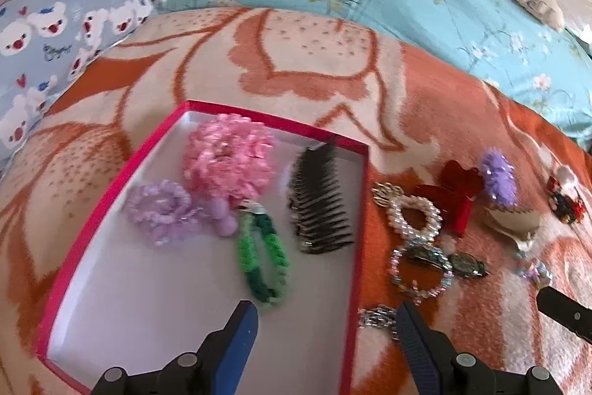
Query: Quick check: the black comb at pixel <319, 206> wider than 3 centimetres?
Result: Yes.
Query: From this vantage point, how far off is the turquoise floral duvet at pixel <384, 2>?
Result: 36.4 centimetres.
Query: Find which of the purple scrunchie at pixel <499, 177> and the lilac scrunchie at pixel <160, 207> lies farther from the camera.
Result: The purple scrunchie.
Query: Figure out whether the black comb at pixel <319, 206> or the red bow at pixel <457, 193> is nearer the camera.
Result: The black comb.
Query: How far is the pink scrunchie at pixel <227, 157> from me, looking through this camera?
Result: 20.7 centimetres.
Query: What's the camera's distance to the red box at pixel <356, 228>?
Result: 22.7 centimetres.
